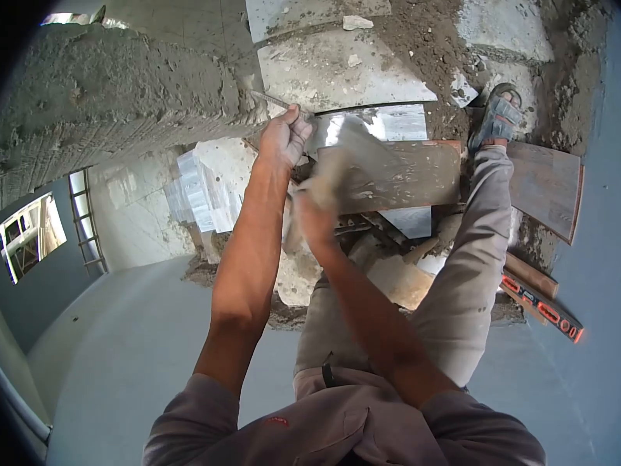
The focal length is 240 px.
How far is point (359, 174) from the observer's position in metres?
0.60

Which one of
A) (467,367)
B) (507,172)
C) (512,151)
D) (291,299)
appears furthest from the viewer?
(291,299)

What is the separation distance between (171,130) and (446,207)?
72.8 cm

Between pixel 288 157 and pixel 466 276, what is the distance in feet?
1.21

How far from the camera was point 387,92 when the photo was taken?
0.45m

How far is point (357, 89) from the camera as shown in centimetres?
45.4

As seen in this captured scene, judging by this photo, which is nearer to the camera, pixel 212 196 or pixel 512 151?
pixel 512 151

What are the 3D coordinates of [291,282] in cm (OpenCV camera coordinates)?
(-11.0, 27.8, 131.8)

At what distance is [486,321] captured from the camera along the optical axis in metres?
0.33

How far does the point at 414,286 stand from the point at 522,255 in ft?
1.82

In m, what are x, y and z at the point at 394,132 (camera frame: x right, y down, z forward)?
(0.216, -0.270, 0.568)

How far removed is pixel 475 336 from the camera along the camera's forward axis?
31.8cm

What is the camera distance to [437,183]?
1.958ft

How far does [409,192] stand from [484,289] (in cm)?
36.5

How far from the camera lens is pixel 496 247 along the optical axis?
348 millimetres

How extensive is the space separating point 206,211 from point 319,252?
2.958ft

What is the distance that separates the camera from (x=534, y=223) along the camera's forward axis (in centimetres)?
65.7

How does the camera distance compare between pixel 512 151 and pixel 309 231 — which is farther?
pixel 512 151

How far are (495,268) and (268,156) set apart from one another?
0.43 metres

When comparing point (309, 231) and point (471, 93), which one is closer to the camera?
point (309, 231)

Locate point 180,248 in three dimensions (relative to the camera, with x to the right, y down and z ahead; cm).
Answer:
(-181.8, 19.3, 297.4)

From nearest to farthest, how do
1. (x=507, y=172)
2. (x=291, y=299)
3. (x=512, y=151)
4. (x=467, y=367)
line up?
(x=467, y=367), (x=507, y=172), (x=512, y=151), (x=291, y=299)

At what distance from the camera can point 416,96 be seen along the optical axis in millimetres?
442
